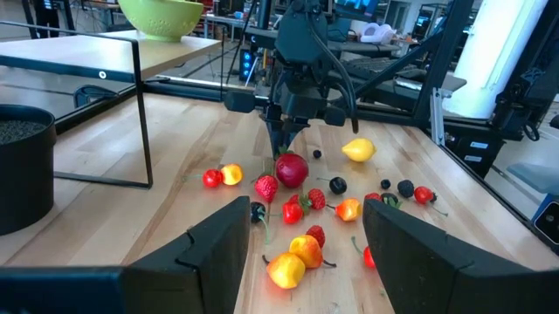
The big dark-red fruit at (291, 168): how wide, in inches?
2.0 in.

